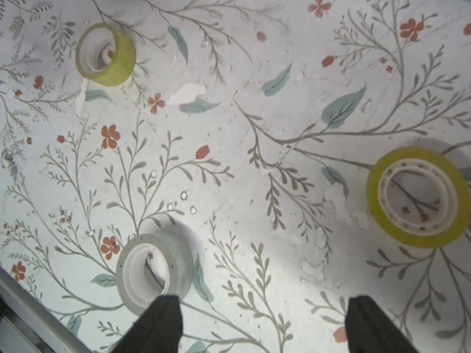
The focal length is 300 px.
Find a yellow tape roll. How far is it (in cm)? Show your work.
Pixel: (433, 233)
Edge pixels: (410, 245), (427, 149)
Apparent size = sqrt((427 - 410)^2 + (245 - 149)^2) = 97 px
Real size ≈ 4.7 cm
Depth = focal length * real size / apparent size = 300 * 4.7 / 97 = 14.5 cm
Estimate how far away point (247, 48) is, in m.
0.208
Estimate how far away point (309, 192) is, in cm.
18.2
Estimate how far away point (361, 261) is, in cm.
16.7
